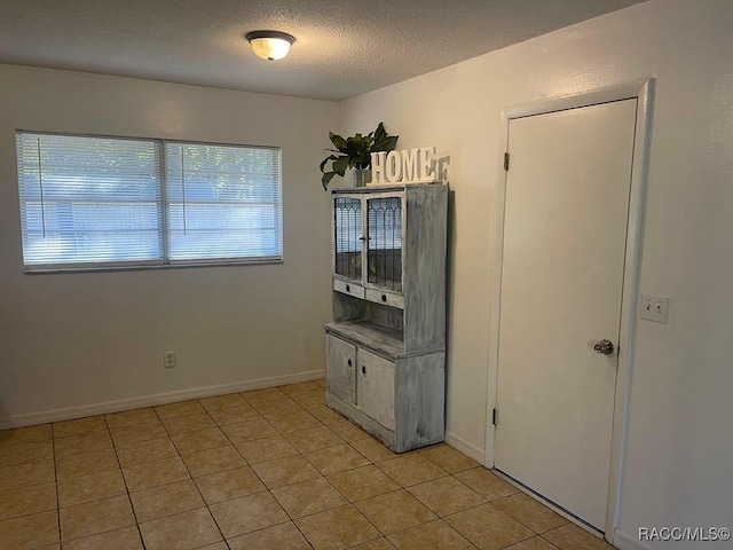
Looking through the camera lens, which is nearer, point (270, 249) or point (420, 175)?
point (420, 175)

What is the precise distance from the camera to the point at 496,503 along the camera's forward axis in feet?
9.33

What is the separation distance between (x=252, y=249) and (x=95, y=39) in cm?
200

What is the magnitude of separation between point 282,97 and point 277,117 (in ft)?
0.55

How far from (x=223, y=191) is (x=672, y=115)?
129 inches

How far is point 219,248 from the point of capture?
14.4 feet

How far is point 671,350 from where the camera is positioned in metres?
2.22

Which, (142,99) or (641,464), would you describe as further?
(142,99)

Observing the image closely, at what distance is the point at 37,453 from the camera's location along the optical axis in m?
3.37

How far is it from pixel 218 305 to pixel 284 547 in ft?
7.69

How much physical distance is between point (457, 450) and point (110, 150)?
3.26 meters

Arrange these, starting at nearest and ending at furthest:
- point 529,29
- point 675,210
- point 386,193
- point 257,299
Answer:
point 675,210, point 529,29, point 386,193, point 257,299

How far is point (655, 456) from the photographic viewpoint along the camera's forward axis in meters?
2.30

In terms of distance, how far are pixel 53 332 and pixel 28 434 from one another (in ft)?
2.33

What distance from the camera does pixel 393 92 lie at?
3971 mm

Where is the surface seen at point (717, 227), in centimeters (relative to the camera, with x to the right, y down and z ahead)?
(136, -18, 205)

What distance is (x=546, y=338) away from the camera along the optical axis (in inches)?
111

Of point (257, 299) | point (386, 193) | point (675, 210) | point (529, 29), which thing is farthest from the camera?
point (257, 299)

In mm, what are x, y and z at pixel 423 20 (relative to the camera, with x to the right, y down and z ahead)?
(274, -1233, 2557)

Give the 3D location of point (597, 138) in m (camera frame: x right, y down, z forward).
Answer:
(1.08, -0.64, 2.47)

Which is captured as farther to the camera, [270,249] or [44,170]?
[270,249]

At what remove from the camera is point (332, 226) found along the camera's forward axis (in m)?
4.13

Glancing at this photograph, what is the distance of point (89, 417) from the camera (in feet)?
13.0
